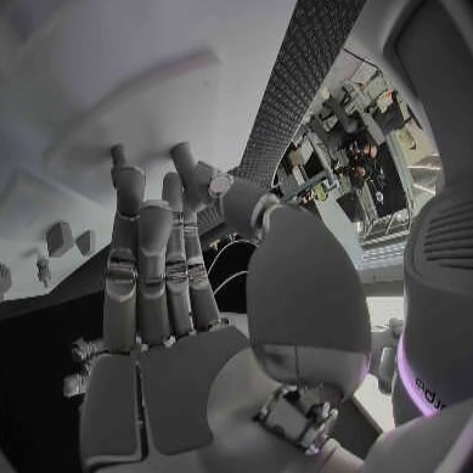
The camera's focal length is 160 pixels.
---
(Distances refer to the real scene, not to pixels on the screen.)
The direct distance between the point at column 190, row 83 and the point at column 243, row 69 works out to 40 millimeters.
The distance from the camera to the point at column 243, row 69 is 89 millimeters.
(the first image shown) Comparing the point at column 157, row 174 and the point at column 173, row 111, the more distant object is the point at column 157, row 174.
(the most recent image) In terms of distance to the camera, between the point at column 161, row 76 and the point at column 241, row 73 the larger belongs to the point at column 241, row 73.
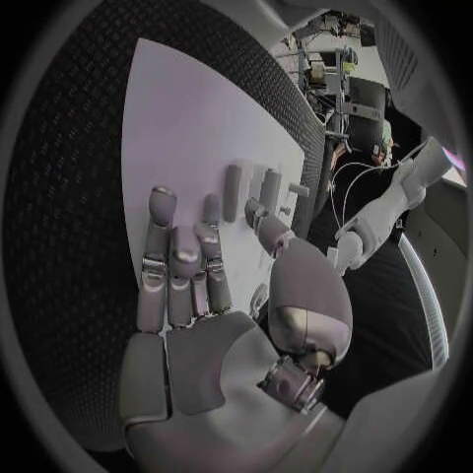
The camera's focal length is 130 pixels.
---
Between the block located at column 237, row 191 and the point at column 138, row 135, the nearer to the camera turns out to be the point at column 138, row 135.
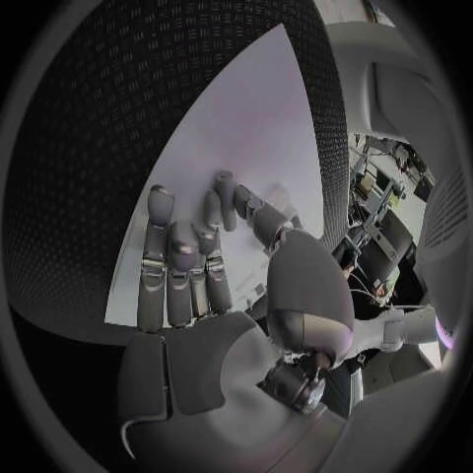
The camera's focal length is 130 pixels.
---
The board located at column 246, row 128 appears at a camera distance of 96 millimeters.
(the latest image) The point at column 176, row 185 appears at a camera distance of 100 millimeters.
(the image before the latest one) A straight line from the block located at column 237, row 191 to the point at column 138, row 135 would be 106 millimeters long.
